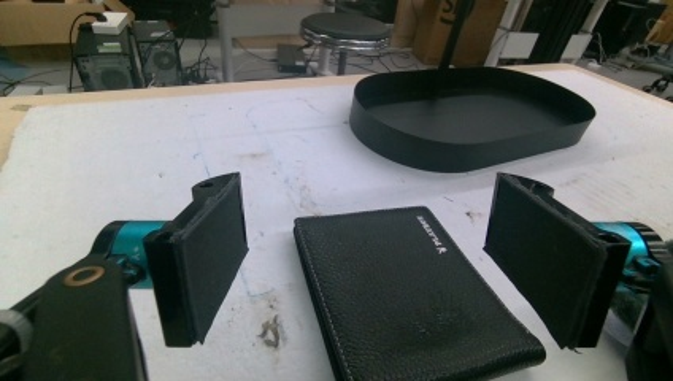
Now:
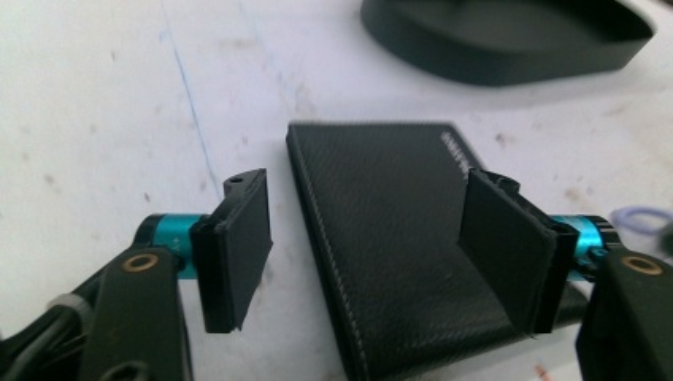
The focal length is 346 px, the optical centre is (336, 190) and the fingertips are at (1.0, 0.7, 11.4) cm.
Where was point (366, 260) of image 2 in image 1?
[357, 321]
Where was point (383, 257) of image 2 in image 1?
[370, 319]
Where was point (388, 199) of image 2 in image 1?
[373, 273]
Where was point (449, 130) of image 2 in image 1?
[424, 212]
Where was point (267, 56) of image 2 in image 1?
[276, 163]
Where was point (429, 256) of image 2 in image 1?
[407, 316]
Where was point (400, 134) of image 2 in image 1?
[382, 220]
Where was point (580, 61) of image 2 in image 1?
[535, 144]
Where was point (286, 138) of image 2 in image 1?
[293, 231]
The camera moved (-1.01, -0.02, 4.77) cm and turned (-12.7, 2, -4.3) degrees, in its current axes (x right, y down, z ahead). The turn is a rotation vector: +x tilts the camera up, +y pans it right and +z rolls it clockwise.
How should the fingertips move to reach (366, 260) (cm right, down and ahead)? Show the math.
Match in image 1: (357, 321)
Lens distortion: small
Corrected for the turn = (357, 321) rotated by (12.7, -2, 4.3) degrees = (337, 239)
Parallax in x = 337 − 366 = -29 px
Pixels from centre = 337 − 336 = 1 px
Depth = (focal length × move right − pixels from centre × move ahead) / parallax = (346 × (-1.01) − 1 × 4.77) / (-29) = (-349.46 − 4.77) / (-29) = -354.23 / (-29) = 12.2 cm
Right of the camera = (x − centre x) × depth / focal length = (366 − 336) × 12.2 / 346 = 1.1 cm
Down from the camera = (y − centre y) × depth / focal length = (260 − 190) × 12.2 / 346 = 2.5 cm
From the fingertips = (right, down, depth) − fingertips = (1.1, 2.5, 12.2) − (1.0, 0.7, 11.4) = (0.1, 1.8, 0.8) cm
Between the fingers? no
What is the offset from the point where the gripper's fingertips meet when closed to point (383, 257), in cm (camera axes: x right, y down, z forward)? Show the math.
Match in image 1: (370, 319)
Lens distortion: small
Corrected for the turn = (370, 319) rotated by (12.7, -2, 4.3) degrees = (350, 239)
Parallax in x = 350 − 383 = -33 px
Pixels from centre = 350 − 336 = 14 px
Depth = (focal length × move right − pixels from centre × move ahead) / parallax = (346 × (-1.01) − 14 × 4.77) / (-33) = (-349.46 − 66.78) / (-33) = -416.24 / (-33) = 12.6 cm
Right of the camera = (x − centre x) × depth / focal length = (383 − 336) × 12.6 / 346 = 1.7 cm
Down from the camera = (y − centre y) × depth / focal length = (257 − 190) × 12.6 / 346 = 2.4 cm
From the fingertips = (right, down, depth) − fingertips = (1.7, 2.4, 12.6) − (1.0, 0.7, 11.4) = (0.7, 1.7, 1.2) cm
Between the fingers? no
